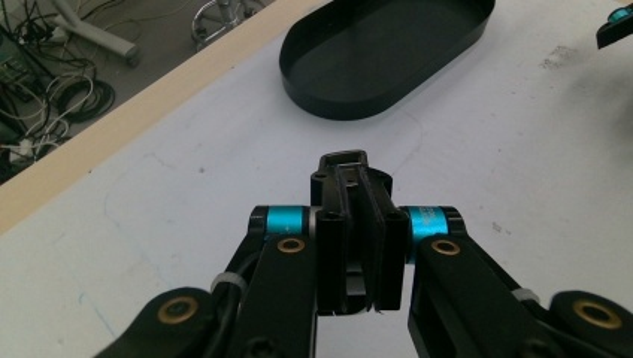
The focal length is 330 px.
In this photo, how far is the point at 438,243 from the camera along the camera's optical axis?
0.074 meters

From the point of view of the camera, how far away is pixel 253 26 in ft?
1.535

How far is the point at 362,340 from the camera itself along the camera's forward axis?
0.245m

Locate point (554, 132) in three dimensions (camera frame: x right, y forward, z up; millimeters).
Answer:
(241, 325, 48)

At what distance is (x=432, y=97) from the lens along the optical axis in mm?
358

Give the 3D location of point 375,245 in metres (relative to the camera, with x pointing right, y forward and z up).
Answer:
(0.015, 0.081, -0.017)

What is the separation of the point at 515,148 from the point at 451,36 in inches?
6.76

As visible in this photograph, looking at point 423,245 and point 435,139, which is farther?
point 435,139

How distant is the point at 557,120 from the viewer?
1.091 feet

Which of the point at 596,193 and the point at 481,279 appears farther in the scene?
the point at 596,193

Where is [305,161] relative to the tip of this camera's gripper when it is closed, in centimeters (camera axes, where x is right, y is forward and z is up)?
(-2.1, 21.5, 2.5)

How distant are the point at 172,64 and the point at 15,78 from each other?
568 millimetres

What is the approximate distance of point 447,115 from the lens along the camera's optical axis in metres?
0.345

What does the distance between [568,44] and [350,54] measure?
0.856 feet

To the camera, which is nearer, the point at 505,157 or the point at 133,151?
the point at 505,157

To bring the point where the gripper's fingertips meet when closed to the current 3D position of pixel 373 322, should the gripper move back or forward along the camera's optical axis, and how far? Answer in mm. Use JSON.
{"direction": "forward", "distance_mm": 137}

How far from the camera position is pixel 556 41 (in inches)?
15.31

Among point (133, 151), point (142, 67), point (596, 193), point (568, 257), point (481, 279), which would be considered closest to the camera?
point (481, 279)

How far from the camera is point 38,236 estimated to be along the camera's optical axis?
1.012ft

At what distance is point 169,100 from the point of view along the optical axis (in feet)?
1.337

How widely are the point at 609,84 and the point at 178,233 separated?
0.476 m

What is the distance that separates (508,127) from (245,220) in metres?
0.280

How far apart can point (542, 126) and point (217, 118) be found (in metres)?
0.346

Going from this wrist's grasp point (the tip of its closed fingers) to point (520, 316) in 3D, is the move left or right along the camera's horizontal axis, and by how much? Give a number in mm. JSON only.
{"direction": "right", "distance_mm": 24}

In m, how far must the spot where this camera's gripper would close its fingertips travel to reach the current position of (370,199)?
0.026

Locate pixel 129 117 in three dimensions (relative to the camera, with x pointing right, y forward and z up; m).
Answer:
(-0.232, 0.399, 0.077)

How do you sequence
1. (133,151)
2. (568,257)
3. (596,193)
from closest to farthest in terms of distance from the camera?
(568,257) → (596,193) → (133,151)
